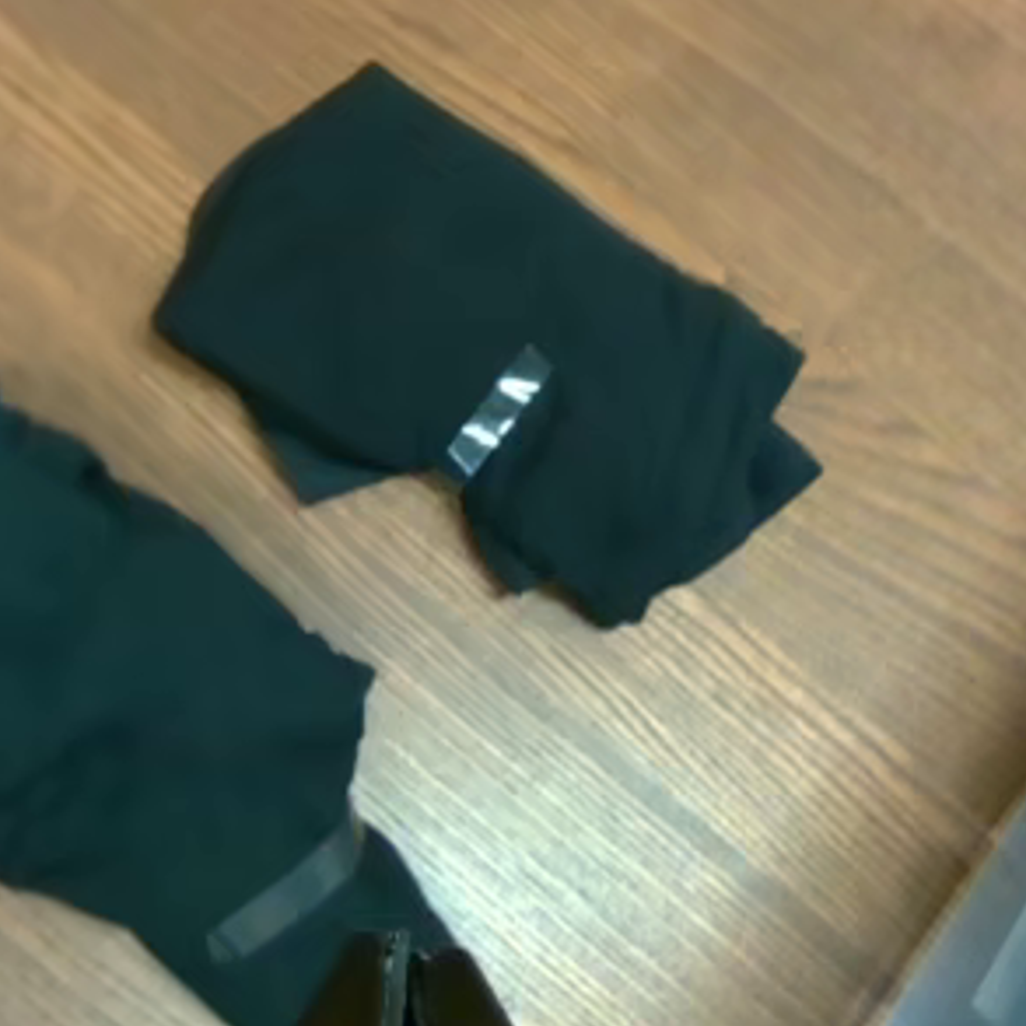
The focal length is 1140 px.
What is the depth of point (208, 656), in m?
0.331
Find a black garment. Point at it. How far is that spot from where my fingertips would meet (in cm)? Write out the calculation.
Where the fingertips would meet: at (404, 990), depth ~ 9.5 cm
Black garment: at (397, 264), depth ~ 40.1 cm
Ahead = object depth - fingertip depth = 40.1 - 9.5 = 30.6 cm
Right of the fingertips ~ -0.5 cm
Down from the fingertips ~ -14.8 cm
Straight-line distance = sqrt(ahead**2 + right**2 + down**2) = sqrt(30.6**2 + (-0.5)**2 + (-14.8)**2) = 34.0 cm
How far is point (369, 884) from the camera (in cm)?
34.1
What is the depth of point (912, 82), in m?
0.516
